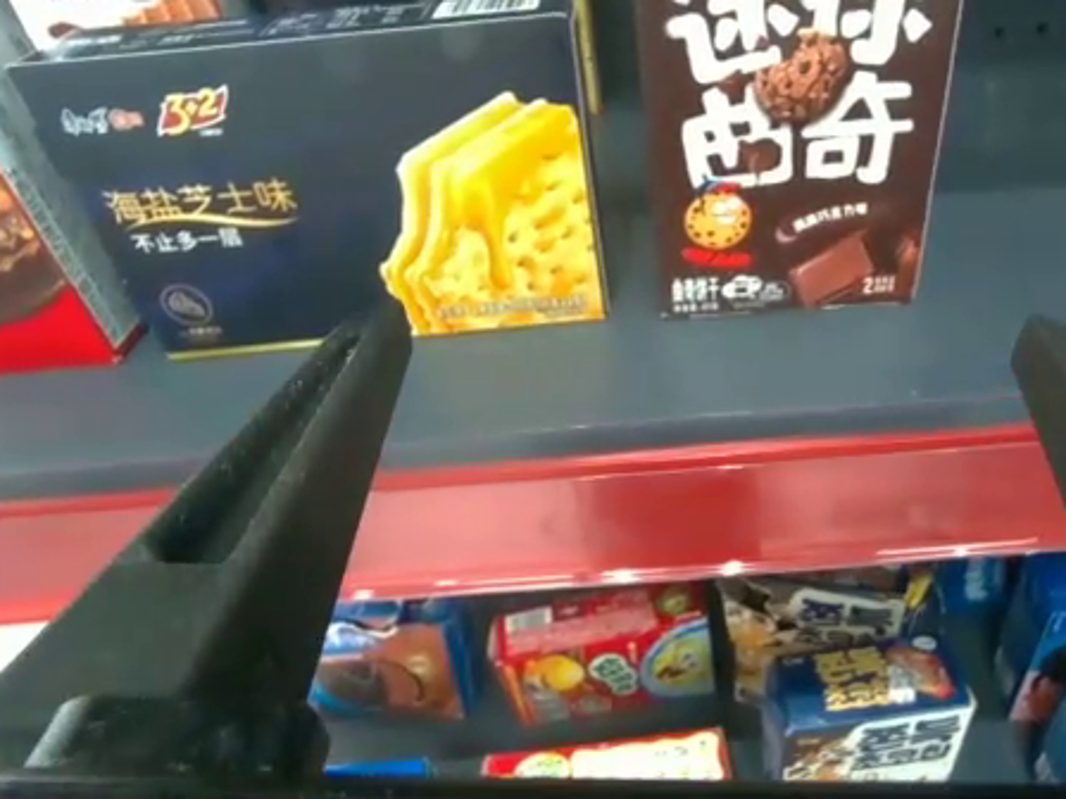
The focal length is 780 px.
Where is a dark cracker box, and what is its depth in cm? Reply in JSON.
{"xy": [795, 29], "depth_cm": 21.4}
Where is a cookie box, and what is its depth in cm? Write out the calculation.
Location: (324, 160)
Edges: (81, 200), (586, 153)
Size in the image = √((586 − 81)² + (200 − 153)²) = 507 px
Actual size ≈ 16.2 cm
Depth = focal length × actual size / size in the image = 780 × 16.2 / 507 = 24.9 cm
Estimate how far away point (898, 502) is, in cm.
23.9
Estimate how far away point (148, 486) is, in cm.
24.6
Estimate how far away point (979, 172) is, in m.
0.355
